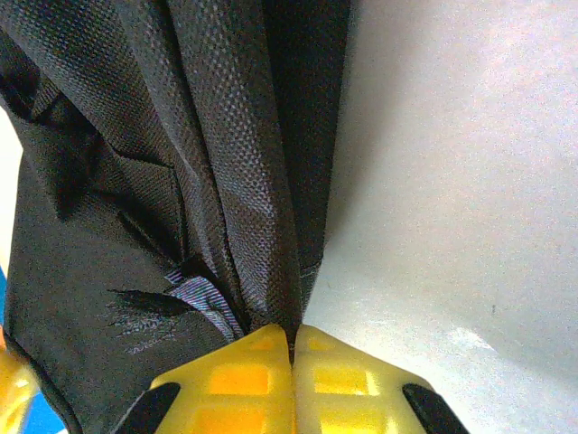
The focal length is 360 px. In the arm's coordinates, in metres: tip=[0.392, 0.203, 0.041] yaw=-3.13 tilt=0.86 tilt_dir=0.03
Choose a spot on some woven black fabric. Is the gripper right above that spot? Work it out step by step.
Woven black fabric: at (235, 163)
Where the gripper would land: (357, 300)
Offset right in the image ~ -0.016 m
Offset up in the image ~ 0.046 m
Image right, in the arm's axes = (cos(yaw), sin(yaw)) = (cos(-3.13), sin(-3.13)) = (-1.000, -0.012)
Image up, in the arm's axes = (-sin(yaw), cos(yaw)) = (0.012, -1.000)
Move = offset right * image right + offset up * image up = -0.016 * (-1.000, -0.012) + 0.046 * (0.012, -1.000) = (0.017, -0.046) m
Target = tip + move = (0.392, 0.203) + (0.017, -0.046) = (0.409, 0.157) m
Distance to move = sqrt(0.017**2 + (-0.046)**2) = 0.049 m
Lined up (within 0.02 m)? 0.049 >= 0.02, so no
